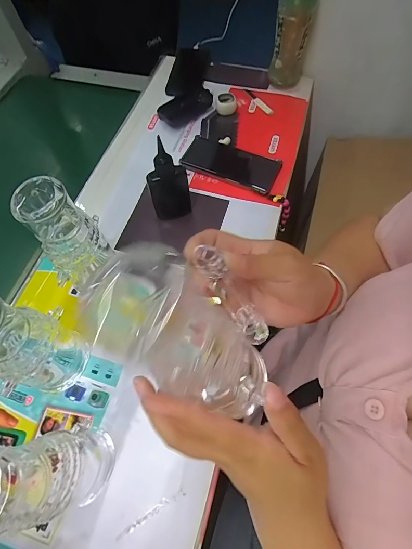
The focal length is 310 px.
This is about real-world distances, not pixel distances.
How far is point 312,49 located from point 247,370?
2.018 feet

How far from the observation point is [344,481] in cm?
23.6

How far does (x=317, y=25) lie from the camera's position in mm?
492

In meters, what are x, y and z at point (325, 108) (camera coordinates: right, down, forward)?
(0.263, -0.363, 0.674)

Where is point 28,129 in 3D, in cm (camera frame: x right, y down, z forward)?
(-43.6, -35.6, 75.5)

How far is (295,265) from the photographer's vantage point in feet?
0.802

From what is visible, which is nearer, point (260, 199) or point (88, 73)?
point (260, 199)

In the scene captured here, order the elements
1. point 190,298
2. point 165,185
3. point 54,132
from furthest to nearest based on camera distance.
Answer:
point 54,132
point 165,185
point 190,298

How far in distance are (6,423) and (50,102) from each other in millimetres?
695

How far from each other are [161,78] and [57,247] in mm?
487

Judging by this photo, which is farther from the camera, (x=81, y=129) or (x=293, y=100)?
(x=81, y=129)

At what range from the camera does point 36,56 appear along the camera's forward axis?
28.60 inches

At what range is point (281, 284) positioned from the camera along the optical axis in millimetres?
246

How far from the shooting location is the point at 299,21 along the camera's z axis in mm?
524

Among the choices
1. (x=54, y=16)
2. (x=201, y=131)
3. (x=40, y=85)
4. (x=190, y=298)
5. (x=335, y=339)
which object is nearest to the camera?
(x=190, y=298)

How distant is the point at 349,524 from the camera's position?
22.3 cm

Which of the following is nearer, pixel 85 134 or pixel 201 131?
pixel 201 131

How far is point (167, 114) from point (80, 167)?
0.373 m

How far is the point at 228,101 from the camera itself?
1.927 ft

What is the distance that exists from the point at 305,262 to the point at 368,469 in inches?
6.22

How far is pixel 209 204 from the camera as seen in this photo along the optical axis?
0.516 m

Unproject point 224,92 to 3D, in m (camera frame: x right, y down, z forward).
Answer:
(0.035, -0.349, 0.590)

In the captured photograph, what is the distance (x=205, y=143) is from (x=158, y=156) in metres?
0.196
